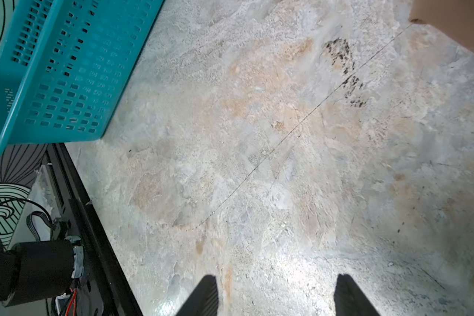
With respect to the basket seen at column 71, row 43, the fingertips show up on the right side of the frame.
The vertical direction in the image that takes the gripper away from the basket seen at column 71, row 43 is down.
